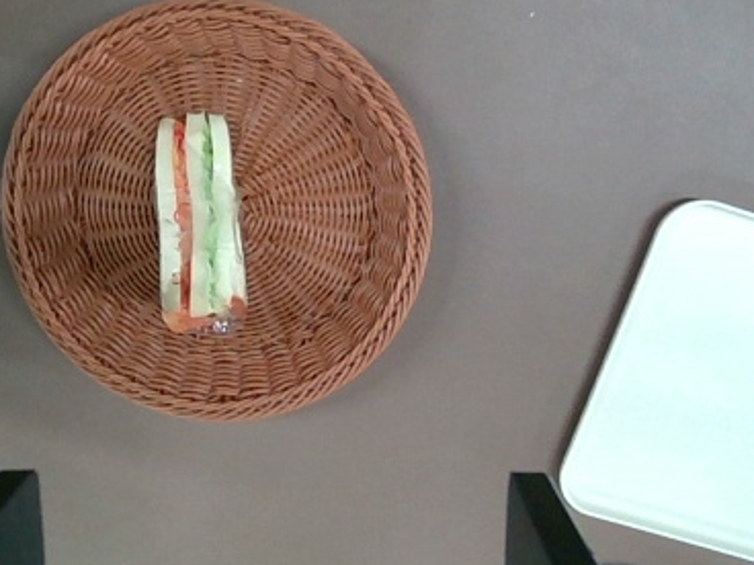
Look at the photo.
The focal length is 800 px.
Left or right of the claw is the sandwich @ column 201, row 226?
left
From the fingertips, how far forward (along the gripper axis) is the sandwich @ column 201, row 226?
about 35 cm
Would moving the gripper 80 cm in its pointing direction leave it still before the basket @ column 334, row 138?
no
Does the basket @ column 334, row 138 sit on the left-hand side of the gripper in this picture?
no
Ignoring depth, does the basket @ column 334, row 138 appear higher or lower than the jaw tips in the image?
higher
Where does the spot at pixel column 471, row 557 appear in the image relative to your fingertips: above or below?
below
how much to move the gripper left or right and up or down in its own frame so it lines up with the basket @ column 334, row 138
right 1 cm / up 5 cm
